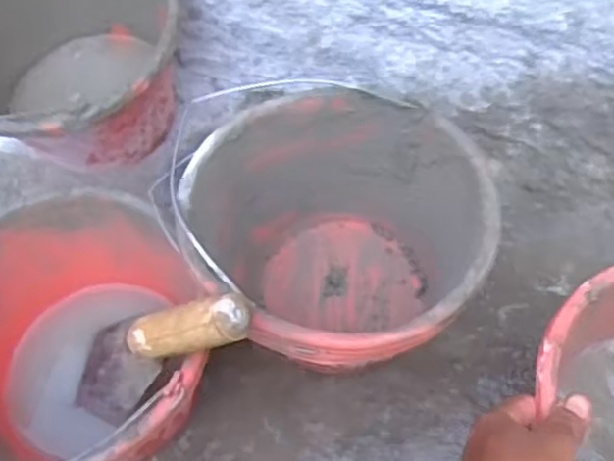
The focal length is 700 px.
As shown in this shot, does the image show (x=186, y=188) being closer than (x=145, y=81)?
Yes

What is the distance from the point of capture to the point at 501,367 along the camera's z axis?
0.650 metres

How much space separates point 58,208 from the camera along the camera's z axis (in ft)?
2.018

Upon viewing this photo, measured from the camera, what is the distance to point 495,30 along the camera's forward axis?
68.3 centimetres

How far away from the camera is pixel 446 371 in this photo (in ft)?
2.176

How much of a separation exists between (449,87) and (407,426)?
35.9 cm

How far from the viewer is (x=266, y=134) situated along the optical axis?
62.8 cm

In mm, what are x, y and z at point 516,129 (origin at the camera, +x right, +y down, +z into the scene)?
(228, -110, 762)

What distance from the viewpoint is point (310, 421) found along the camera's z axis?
65.5 centimetres

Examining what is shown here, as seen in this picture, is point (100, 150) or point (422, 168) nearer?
point (422, 168)

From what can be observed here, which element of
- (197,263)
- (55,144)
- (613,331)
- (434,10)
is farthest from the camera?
(55,144)

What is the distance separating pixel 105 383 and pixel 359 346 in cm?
26.8

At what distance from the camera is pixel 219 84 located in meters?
0.880

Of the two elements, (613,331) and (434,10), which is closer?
(613,331)

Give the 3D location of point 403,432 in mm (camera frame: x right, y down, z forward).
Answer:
(88, 183, 634)

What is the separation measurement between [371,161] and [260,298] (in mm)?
174

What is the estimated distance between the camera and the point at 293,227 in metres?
0.711

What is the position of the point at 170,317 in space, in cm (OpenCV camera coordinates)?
(-9.5, 6.0, 49.4)

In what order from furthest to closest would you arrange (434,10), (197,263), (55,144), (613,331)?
1. (55,144)
2. (434,10)
3. (613,331)
4. (197,263)

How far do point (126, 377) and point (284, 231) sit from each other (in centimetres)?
20.5

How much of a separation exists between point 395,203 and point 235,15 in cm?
29.4

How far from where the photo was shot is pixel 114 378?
0.635 metres

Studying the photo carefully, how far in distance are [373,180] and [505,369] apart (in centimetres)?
21.7
